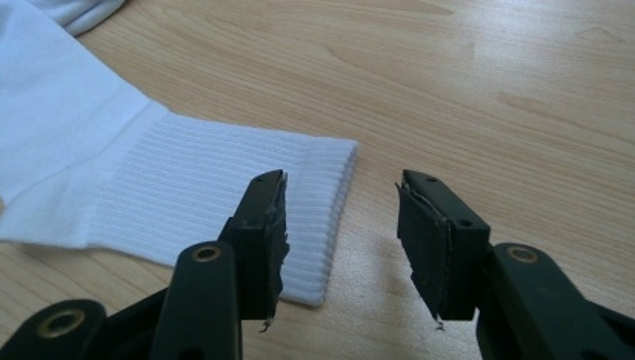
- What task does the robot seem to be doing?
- It seems to be getting ready to grasp a piece of white ribbed fabric lying on a wooden surface.
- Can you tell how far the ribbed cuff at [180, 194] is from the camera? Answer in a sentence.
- Looking through the camera, the ribbed cuff at [180, 194] is about 15.2 cm away.
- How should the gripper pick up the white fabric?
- Pinch the fabric gently near its ribbed edge and lift slowly so it doesn't snag on the rough jaw tips.
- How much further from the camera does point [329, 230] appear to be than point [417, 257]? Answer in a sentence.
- The range offset of point [329, 230] beyond point [417, 257] is 5.0 cm.
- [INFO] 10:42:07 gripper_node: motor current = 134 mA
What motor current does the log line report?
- The log line reports a motor current of 134 mA.
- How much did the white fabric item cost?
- Can't tell from the photo.
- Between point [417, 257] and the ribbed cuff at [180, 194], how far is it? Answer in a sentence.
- Between the ribbed cuff at [180, 194] and point [417, 257], the distance is 11.0 cm.
